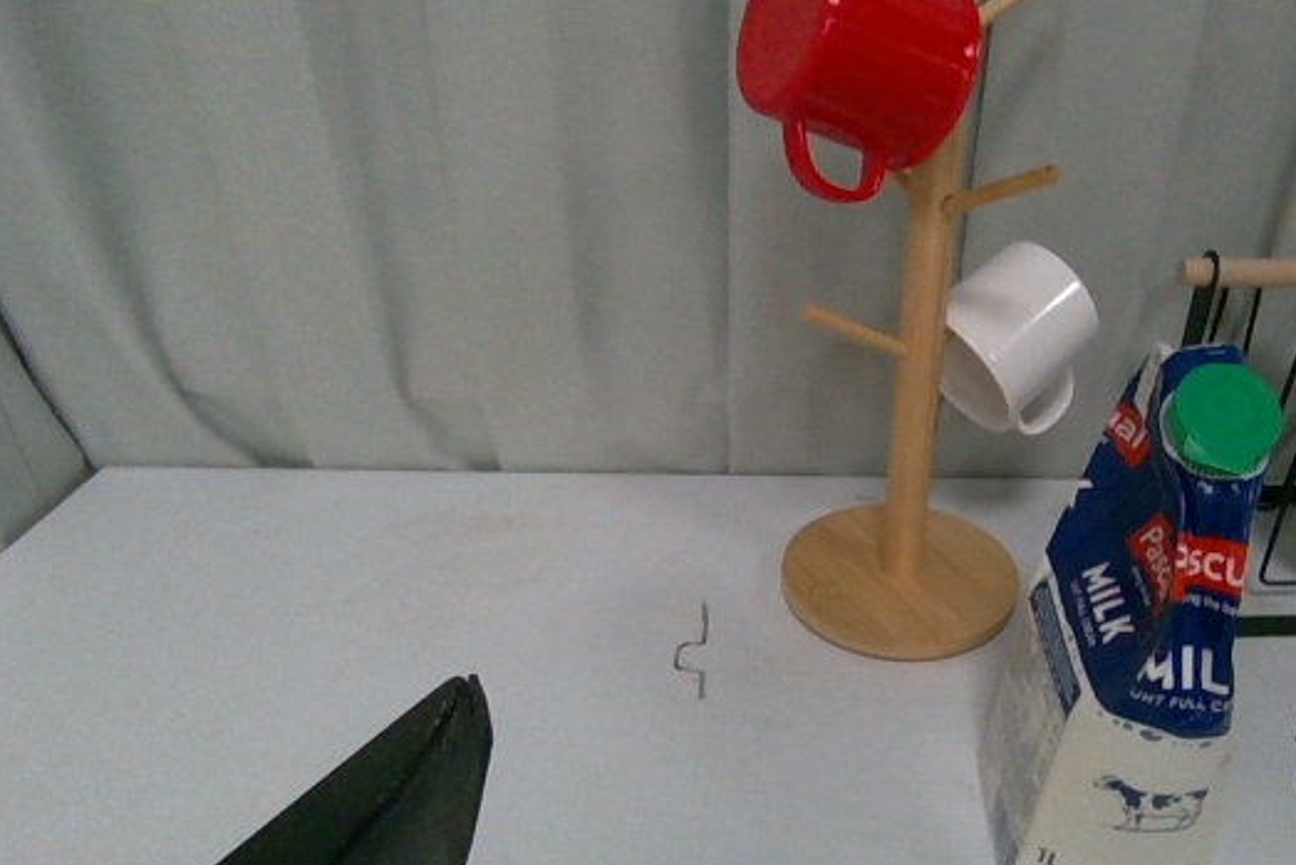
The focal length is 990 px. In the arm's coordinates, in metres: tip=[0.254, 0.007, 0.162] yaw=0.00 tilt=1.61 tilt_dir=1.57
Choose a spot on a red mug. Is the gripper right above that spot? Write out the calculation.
Red mug: pixel (856, 35)
Going straight down, the gripper lands: below the picture
Gap right in the picture: about 0.014 m
Gap up in the picture: about 0.291 m
Picture right, in the arm's axes = (cos(yaw), sin(yaw)) = (cos(0.00), sin(0.00)) = (1.000, 0.000)
Picture up, in the arm's axes = (-sin(yaw), cos(yaw)) = (0.000, 1.000)
Move = gap right * picture right + gap up * picture up = 0.014 * (1.000, 0.000) + 0.291 * (0.000, 1.000) = (0.014, 0.291) m
Target = tip + move = (0.254, 0.007) + (0.014, 0.291) = (0.268, 0.298) m
Distance to move = sqrt(0.014^2 + 0.291^2) = 0.291 m
Lined up (within 0.02 m)? 0.291 >= 0.02, so no
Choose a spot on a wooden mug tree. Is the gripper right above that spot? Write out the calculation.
Wooden mug tree: pixel (915, 365)
Going straight down, the gripper lands: below the picture
Gap right in the picture: about 0.055 m
Gap up in the picture: about 0.345 m
Picture right, in the arm's axes = (cos(yaw), sin(yaw)) = (cos(0.00), sin(0.00)) = (1.000, 0.000)
Picture up, in the arm's axes = (-sin(yaw), cos(yaw)) = (0.000, 1.000)
Move = gap right * picture right + gap up * picture up = 0.055 * (1.000, 0.000) + 0.345 * (0.000, 1.000) = (0.055, 0.345) m
Target = tip + move = (0.254, 0.007) + (0.055, 0.345) = (0.309, 0.352) m
Distance to move = sqrt(0.055^2 + 0.345^2) = 0.349 m
Lined up (within 0.02 m)? 0.349 >= 0.02, so no
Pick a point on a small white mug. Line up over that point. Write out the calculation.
Small white mug: pixel (1017, 333)
Going straight down, the gripper lands: below the picture
Gap right in the picture: about 0.102 m
Gap up in the picture: about 0.354 m
Picture right, in the arm's axes = (cos(yaw), sin(yaw)) = (cos(0.00), sin(0.00)) = (1.000, 0.000)
Picture up, in the arm's axes = (-sin(yaw), cos(yaw)) = (0.000, 1.000)
Move = gap right * picture right + gap up * picture up = 0.102 * (1.000, 0.000) + 0.354 * (0.000, 1.000) = (0.102, 0.354) m
Target = tip + move = (0.254, 0.007) + (0.102, 0.354) = (0.356, 0.361) m
Distance to move = sqrt(0.102^2 + 0.354^2) = 0.368 m
Lined up before the move (within 0.02 m)? 0.368 >= 0.02, so no
